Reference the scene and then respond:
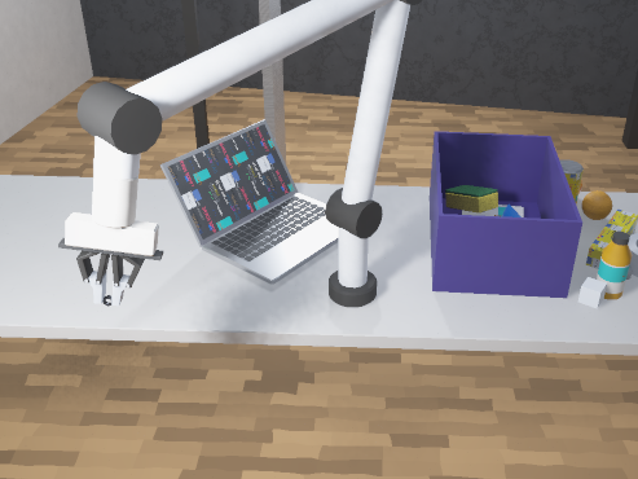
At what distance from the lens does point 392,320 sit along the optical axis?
136.4 centimetres

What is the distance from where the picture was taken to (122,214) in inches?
37.61

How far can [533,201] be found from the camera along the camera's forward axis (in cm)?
172.4

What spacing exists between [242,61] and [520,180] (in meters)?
0.908

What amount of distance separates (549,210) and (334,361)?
1.063 m

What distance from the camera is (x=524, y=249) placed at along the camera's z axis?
4.480 ft

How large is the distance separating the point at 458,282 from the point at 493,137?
16.01 inches

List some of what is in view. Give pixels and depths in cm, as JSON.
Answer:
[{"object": "bottle", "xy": [615, 266], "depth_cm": 136.7}, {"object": "sponge", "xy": [471, 198], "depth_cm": 160.7}, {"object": "cube", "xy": [592, 293], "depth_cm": 137.5}]

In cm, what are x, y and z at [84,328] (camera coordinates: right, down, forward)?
(-41.7, 15.8, 136.4)

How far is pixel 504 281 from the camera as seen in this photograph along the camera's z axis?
1.408m

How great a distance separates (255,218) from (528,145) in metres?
0.632

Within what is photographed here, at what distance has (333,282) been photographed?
1.407 metres

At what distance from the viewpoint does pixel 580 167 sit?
63.59 inches

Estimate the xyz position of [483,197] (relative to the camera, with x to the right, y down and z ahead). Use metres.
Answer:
(0.356, -0.091, 1.598)

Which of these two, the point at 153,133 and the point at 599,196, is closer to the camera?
the point at 153,133

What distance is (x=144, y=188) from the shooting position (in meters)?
1.807
